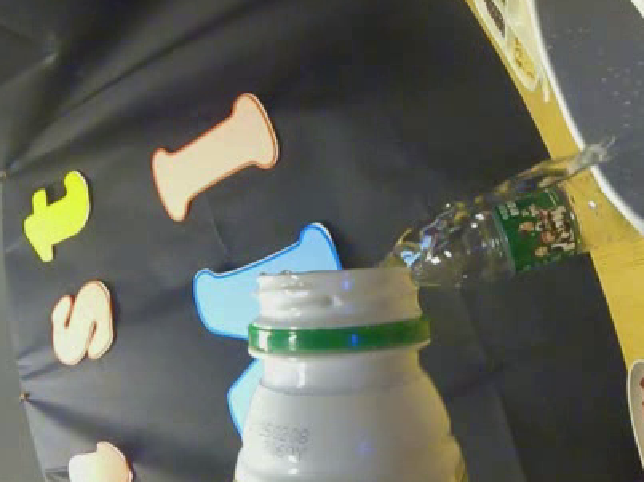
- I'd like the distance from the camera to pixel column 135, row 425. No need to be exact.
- 926 mm.
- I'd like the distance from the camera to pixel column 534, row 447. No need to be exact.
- 609 mm.
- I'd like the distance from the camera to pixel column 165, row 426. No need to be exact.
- 890 mm.
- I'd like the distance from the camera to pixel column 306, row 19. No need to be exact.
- 852 mm.
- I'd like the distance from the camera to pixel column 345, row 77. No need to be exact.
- 840 mm.
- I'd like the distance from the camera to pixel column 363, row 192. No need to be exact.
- 794 mm.
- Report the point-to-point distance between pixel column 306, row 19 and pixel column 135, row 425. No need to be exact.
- 921 mm.
